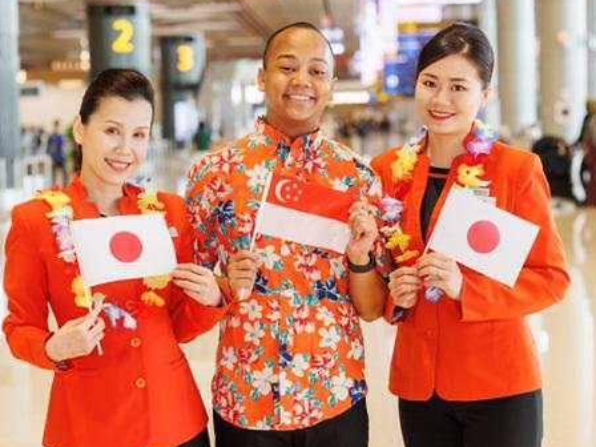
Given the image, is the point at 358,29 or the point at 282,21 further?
the point at 358,29

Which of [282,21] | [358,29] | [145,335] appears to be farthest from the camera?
[358,29]

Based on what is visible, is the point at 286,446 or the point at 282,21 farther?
the point at 282,21

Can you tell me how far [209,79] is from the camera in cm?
5623

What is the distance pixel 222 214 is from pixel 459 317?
28.5 inches

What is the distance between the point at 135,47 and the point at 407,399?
2728 centimetres

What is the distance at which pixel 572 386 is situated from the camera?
259 inches

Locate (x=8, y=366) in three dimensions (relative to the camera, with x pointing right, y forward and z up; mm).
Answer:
(-2033, 7725, -1005)

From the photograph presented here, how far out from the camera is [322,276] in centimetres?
299

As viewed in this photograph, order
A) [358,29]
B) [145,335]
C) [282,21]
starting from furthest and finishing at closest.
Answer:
[358,29] > [282,21] > [145,335]

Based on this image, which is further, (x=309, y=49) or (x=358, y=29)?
(x=358, y=29)

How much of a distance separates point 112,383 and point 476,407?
1.01 meters

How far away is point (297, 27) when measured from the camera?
3015 millimetres

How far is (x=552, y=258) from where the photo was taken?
3055 millimetres

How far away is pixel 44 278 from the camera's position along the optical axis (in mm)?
2813

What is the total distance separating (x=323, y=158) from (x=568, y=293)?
7.40 meters

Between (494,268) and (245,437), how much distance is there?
0.82 meters

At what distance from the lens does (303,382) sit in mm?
2965

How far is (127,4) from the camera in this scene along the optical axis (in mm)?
29860

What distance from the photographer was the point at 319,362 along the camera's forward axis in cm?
298

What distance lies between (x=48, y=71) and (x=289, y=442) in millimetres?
67241

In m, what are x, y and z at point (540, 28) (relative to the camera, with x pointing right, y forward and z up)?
(6.93, 30.90, 5.57)

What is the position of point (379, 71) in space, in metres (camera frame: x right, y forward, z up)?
(2.91, 38.62, 5.41)
